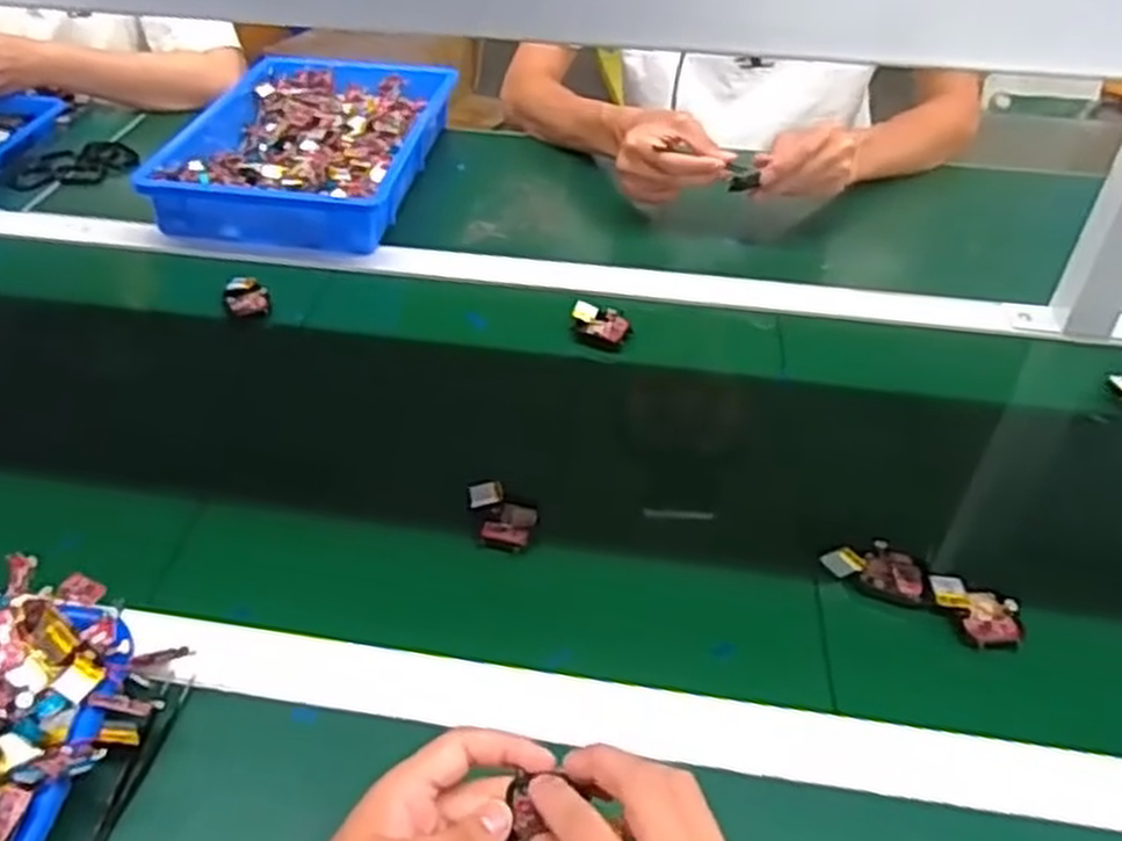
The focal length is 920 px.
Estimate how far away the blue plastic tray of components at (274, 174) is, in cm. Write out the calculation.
Endpoints: (151, 156), (422, 172)
True size ≈ 29.7 cm
Size in pixels = sqrt((422 - 151)^2 + (172 - 156)^2) = 271 px
Depth = focal length * true size / size in pixels = 920 * 29.7 / 271 = 100.8 cm
